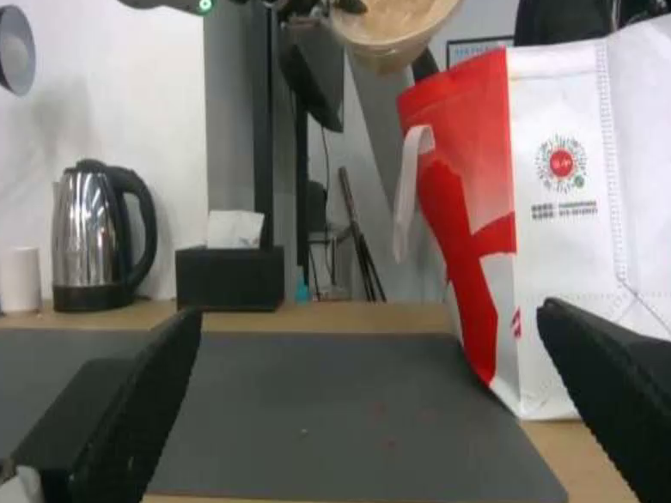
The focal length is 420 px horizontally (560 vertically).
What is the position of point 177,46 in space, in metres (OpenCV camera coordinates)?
(-0.344, -0.334, 0.923)

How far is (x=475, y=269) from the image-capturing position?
0.44m

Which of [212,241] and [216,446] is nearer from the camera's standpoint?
[216,446]

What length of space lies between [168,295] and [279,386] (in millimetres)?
591

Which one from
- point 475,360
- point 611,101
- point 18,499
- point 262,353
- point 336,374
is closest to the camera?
point 18,499

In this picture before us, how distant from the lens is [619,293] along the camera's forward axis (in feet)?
1.24

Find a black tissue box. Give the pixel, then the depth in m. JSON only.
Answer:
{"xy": [230, 275], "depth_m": 0.830}

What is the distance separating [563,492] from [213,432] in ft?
0.94

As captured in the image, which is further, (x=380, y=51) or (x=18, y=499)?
(x=380, y=51)

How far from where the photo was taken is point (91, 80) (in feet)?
3.11

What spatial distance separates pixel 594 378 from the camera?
98 millimetres

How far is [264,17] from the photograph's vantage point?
101.5cm

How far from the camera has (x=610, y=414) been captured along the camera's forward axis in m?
0.09

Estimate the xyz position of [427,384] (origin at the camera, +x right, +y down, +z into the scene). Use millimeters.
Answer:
(108, 117, 481)

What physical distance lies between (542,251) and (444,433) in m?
0.16

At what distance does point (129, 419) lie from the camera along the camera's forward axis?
84 millimetres

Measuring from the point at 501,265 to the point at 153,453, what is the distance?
37.8cm

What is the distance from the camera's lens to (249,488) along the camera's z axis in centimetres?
29.7
